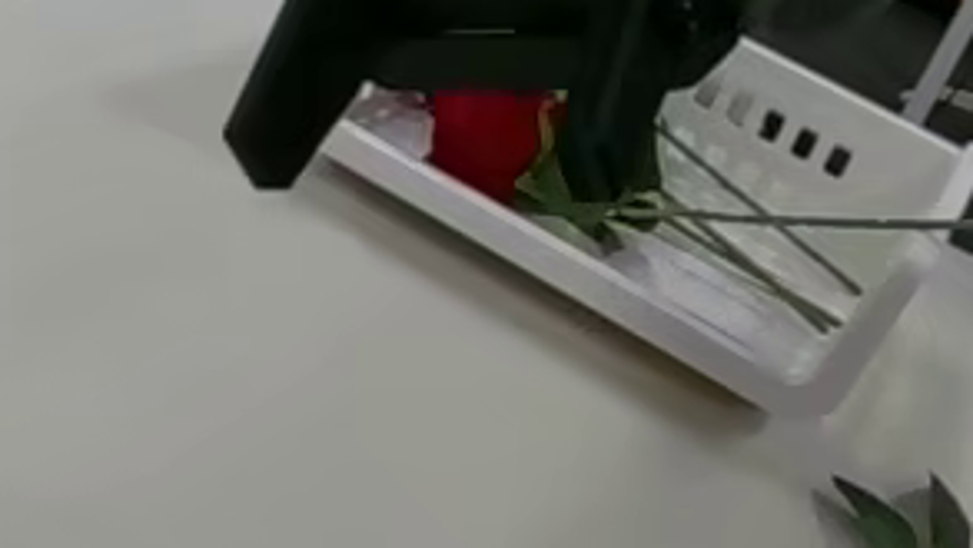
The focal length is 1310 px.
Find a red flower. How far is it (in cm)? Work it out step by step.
Position in the image: (486, 141)
Edge pixels: (429, 109), (536, 153)
Apparent span = sqrt((536 - 429)^2 + (153 - 109)^2) = 116 px
True span: about 6.6 cm
Distance from the camera = focal length * true span / apparent span = 1310 * 6.6 / 116 = 74.5 cm
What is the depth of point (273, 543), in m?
0.495
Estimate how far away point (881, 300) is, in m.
0.639
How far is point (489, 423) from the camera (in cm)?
60.9
